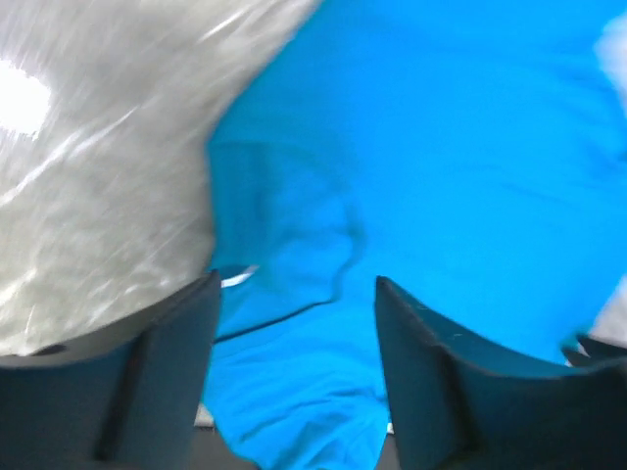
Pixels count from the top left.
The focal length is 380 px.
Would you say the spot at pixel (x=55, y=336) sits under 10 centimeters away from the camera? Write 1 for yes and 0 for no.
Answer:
0
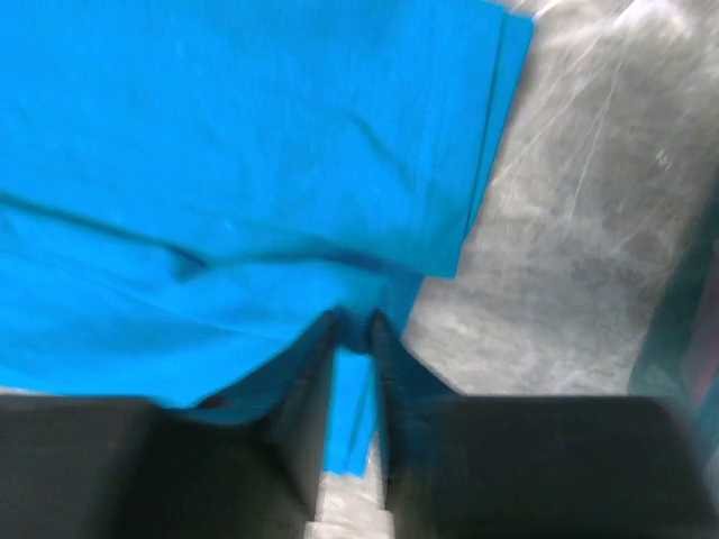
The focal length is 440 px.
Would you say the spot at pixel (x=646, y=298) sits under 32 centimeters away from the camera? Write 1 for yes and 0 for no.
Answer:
1
